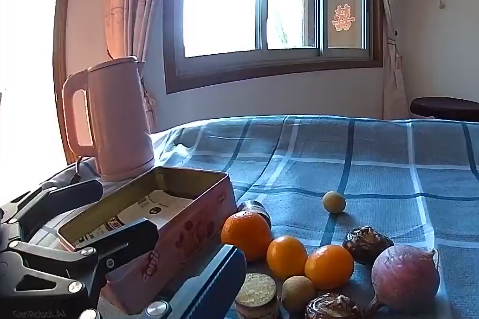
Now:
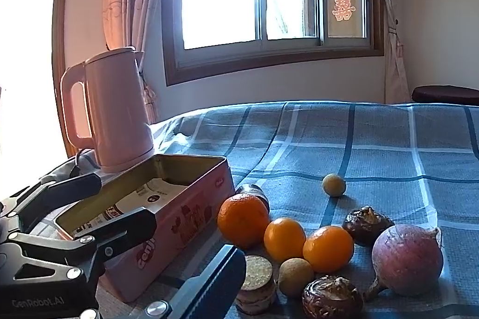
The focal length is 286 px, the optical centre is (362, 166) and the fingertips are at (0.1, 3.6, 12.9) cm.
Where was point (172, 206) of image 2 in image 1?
[175, 222]
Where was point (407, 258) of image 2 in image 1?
[405, 278]
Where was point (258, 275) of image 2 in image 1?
[262, 292]
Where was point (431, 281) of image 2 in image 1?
[428, 299]
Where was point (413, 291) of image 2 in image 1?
[411, 308]
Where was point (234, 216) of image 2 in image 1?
[237, 233]
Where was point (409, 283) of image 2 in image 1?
[406, 301]
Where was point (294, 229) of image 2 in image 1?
[296, 247]
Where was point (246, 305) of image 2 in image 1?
out of view
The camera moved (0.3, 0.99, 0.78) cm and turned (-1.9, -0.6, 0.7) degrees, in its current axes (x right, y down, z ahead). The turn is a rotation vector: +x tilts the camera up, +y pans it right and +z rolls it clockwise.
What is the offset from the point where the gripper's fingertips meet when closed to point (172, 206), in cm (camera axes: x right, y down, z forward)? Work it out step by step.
Match in image 1: (175, 222)
Lens distortion: too large to triangulate
Estimated depth ~ 21.8 cm
Right of the camera ~ -17.4 cm
Down from the camera ~ 3.7 cm
Offset = (right, down, depth) - fingertips = (-17.4, 3.7, 21.8) - (0.1, 3.6, 12.9) = (-17.5, 0.1, 8.9) cm
Between the fingers? no
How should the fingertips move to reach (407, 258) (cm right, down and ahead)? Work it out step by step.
Match in image 1: (405, 278)
Lens distortion: small
With the camera's turn undone = (405, 278) rotated by (1.9, 0.6, -0.7) degrees = (409, 267)
Disparity in y = 267 - 258 = 9 px, too small to triangulate
Estimated depth ~ 17.1 cm
Right of the camera ~ 2.8 cm
Down from the camera ~ 5.8 cm
Offset = (right, down, depth) - fingertips = (2.8, 5.8, 17.1) - (0.1, 3.6, 12.9) = (2.7, 2.2, 4.2) cm
Between the fingers? no
